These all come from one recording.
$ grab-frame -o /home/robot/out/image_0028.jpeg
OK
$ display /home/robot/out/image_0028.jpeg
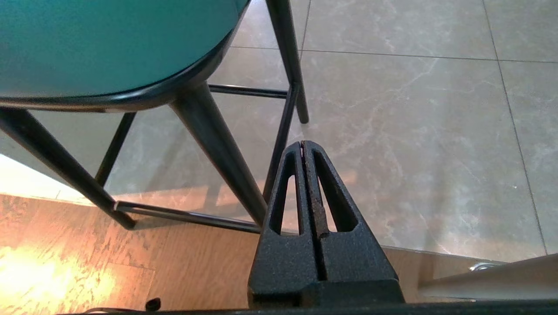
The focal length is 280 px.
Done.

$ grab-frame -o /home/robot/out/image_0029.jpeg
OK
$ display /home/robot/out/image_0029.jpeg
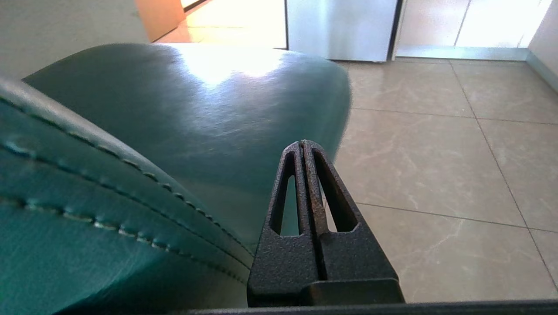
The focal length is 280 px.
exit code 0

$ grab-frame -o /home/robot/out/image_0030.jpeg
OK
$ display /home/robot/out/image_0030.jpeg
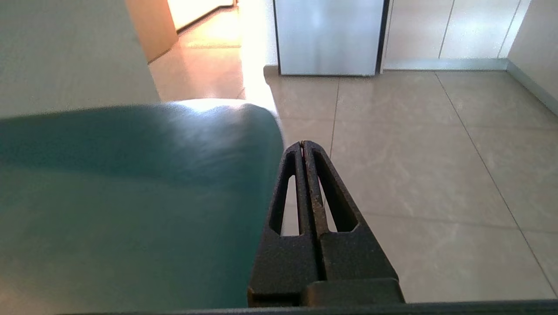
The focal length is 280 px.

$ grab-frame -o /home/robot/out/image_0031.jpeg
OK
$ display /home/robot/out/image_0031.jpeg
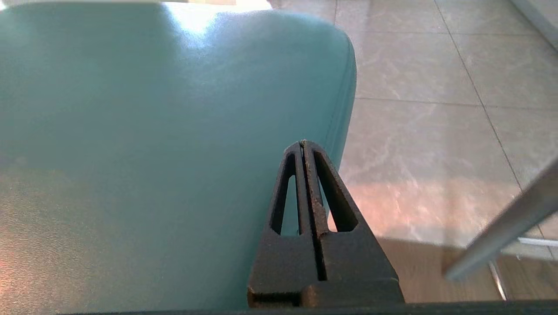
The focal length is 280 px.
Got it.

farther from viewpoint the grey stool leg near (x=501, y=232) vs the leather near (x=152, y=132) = grey stool leg
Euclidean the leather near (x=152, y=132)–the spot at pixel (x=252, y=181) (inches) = 3
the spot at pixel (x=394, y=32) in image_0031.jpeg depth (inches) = 59
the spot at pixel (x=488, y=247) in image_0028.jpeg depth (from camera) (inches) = 24
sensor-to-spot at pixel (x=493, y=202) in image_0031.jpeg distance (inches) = 31
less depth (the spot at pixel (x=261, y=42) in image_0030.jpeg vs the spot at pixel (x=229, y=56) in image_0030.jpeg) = spot at pixel (x=261, y=42) in image_0030.jpeg
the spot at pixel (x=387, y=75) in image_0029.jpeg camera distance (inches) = 63
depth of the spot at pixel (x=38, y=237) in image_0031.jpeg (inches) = 6
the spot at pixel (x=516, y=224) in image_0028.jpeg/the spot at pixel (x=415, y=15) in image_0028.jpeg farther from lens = spot at pixel (x=415, y=15) in image_0028.jpeg
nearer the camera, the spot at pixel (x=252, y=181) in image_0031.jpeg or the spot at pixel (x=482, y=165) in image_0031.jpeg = spot at pixel (x=252, y=181) in image_0031.jpeg
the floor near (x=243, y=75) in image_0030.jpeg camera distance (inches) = 76
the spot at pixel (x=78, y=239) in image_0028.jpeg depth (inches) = 27
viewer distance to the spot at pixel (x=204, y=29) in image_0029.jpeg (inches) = 92
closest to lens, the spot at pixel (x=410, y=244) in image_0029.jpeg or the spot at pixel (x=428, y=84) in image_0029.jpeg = spot at pixel (x=410, y=244) in image_0029.jpeg
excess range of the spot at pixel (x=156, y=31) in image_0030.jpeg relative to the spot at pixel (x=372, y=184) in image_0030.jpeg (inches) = 51
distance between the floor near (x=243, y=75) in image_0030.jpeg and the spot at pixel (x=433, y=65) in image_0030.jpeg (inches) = 48
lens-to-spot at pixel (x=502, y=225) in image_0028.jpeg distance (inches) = 25
